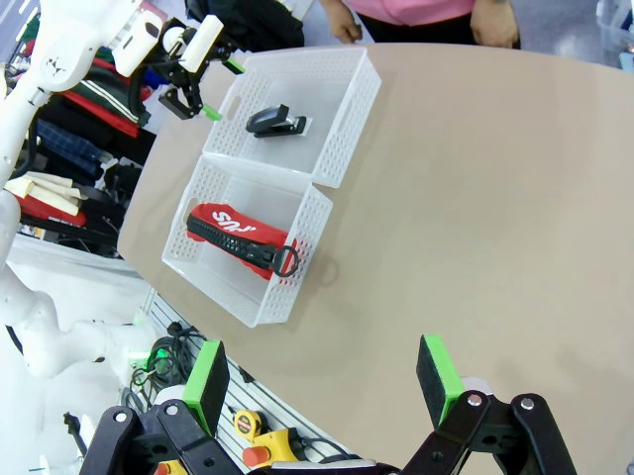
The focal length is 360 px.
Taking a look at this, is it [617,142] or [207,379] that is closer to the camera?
[207,379]

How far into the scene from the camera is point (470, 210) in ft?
1.327

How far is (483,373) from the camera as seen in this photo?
35.1cm

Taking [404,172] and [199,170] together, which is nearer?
[404,172]

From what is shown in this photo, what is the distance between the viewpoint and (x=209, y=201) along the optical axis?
0.671m

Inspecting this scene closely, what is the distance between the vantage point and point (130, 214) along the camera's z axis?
932 mm

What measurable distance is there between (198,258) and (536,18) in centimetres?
174.9

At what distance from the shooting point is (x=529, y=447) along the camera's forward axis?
0.242ft

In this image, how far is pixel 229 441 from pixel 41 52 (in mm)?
815

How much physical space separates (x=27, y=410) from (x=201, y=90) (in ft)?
6.593

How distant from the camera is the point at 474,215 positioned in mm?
400

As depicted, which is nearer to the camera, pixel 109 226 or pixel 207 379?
pixel 207 379

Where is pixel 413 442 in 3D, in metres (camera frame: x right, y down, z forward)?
(0.115, 0.239, 0.375)

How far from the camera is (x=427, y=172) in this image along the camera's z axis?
449 millimetres

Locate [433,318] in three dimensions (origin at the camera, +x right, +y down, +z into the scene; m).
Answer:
(0.136, 0.088, 0.402)

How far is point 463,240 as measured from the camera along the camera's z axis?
1.319ft

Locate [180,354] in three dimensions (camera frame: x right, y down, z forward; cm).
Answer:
(-35.2, 28.8, 85.4)

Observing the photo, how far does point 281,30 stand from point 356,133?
1.715 meters

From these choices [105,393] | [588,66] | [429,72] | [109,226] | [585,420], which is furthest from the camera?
[109,226]

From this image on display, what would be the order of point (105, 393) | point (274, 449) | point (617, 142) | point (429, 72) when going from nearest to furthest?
point (617, 142) → point (429, 72) → point (274, 449) → point (105, 393)

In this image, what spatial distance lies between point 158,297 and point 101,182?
3102 mm

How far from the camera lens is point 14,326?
61.4 cm
